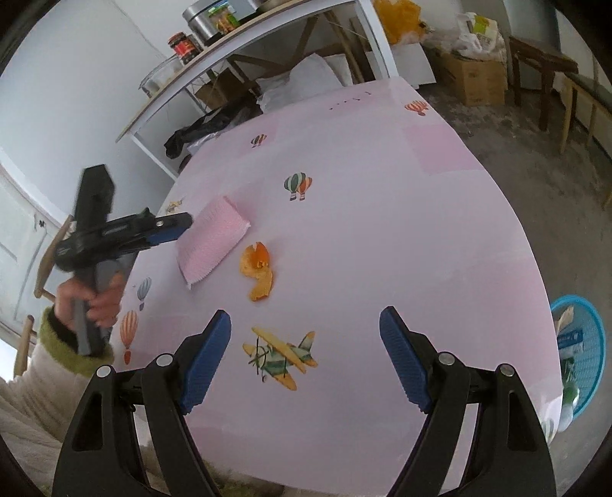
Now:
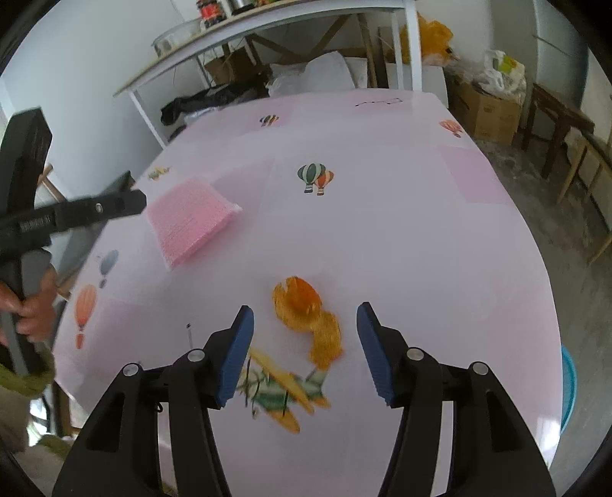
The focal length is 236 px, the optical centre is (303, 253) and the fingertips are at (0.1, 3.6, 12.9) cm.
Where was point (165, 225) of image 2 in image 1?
[185, 248]
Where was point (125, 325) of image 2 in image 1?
[164, 334]
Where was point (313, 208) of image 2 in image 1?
[298, 212]
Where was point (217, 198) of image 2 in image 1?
[227, 217]
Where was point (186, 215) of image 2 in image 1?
[203, 236]
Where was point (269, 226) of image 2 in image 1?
[267, 234]
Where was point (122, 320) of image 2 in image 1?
[162, 331]
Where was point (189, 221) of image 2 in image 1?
[204, 241]
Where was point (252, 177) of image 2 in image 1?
[249, 195]
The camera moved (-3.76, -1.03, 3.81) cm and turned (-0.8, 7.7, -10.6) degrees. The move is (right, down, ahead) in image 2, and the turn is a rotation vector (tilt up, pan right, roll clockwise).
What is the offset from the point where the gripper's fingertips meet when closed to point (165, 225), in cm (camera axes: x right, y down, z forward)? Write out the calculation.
Same point in image 1: (185, 248)
Lens distortion: too large to triangulate
Depth by eye ~ 20.9 cm
Right of the camera ~ -14.0 cm
Down from the camera ~ -2.8 cm
Offset = (right, down, depth) - fingertips = (-14.0, -2.8, 20.9) - (0.1, 3.6, 12.9) = (-14.1, -6.4, 8.0) cm
Between the fingers? no
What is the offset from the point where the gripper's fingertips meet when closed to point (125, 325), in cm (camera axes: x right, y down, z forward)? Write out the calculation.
Same point in image 1: (164, 334)
Lens distortion: too large to triangulate
Depth by eye ~ 17.0 cm
Right of the camera ~ -17.1 cm
Down from the camera ~ 6.9 cm
Offset = (right, down, depth) - fingertips = (-17.1, 6.9, 17.0) - (0.1, 3.6, 12.9) = (-17.2, 3.3, 4.1) cm
Between the fingers? no
